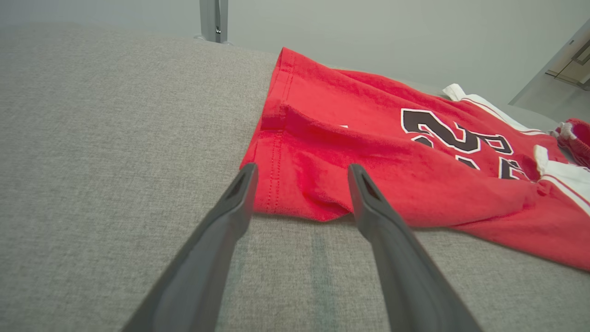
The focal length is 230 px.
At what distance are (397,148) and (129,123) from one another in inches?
7.72

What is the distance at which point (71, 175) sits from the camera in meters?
0.13

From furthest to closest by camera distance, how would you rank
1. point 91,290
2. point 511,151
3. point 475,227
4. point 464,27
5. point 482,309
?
point 464,27 → point 511,151 → point 475,227 → point 482,309 → point 91,290

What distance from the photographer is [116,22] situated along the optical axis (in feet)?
1.64

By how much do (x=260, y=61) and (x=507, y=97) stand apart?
85.0 centimetres

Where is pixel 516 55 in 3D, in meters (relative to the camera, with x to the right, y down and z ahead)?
(0.628, -0.291, 0.602)

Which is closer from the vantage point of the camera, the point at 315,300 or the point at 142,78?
the point at 315,300

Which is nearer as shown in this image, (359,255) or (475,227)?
(359,255)

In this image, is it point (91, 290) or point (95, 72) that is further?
point (95, 72)

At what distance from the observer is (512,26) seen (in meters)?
0.55

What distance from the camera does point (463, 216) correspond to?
14.9 centimetres

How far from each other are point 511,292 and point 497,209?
0.06m

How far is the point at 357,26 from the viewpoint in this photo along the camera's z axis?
0.55 metres

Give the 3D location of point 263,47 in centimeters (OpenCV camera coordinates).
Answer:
(-7.9, -28.6, 57.9)

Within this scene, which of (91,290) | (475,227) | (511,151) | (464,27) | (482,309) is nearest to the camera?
(91,290)

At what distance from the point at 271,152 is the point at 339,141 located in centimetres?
4.9

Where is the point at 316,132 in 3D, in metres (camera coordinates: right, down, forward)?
(0.016, -0.018, 0.159)

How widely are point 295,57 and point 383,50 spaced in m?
0.43

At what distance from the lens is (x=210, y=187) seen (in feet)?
0.46

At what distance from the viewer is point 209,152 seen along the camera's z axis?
6.22 inches

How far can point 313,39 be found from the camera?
56.9cm

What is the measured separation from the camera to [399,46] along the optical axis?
587 millimetres

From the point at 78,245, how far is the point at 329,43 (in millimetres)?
612
